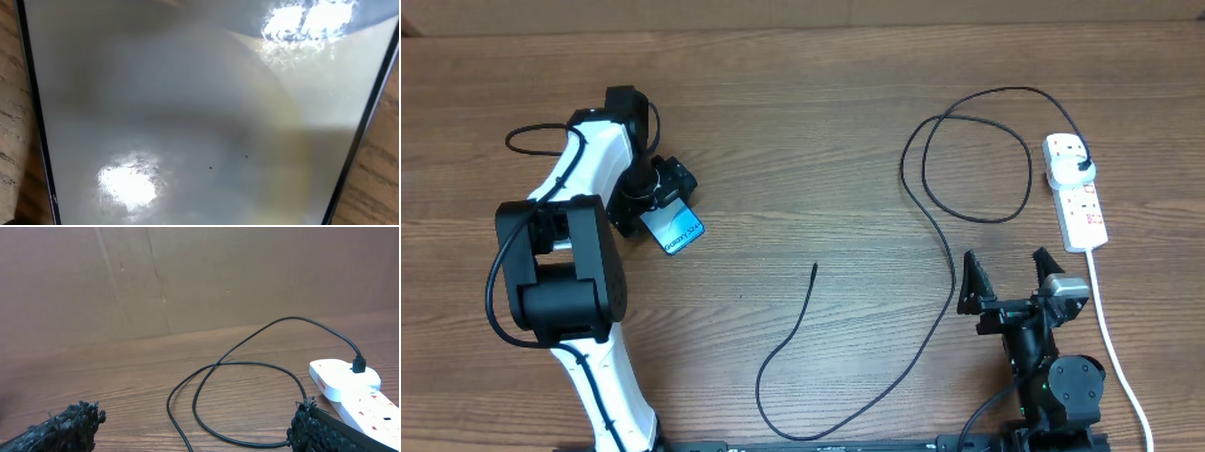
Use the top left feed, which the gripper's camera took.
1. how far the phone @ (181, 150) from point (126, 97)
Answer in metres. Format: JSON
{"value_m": 0.019}
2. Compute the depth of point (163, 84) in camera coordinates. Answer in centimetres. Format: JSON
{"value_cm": 6.7}
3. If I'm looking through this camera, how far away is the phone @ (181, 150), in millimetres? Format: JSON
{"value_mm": 74}
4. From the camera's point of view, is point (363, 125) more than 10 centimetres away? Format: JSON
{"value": false}
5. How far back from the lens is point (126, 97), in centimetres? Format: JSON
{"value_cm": 6.8}
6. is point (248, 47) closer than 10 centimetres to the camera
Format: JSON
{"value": true}
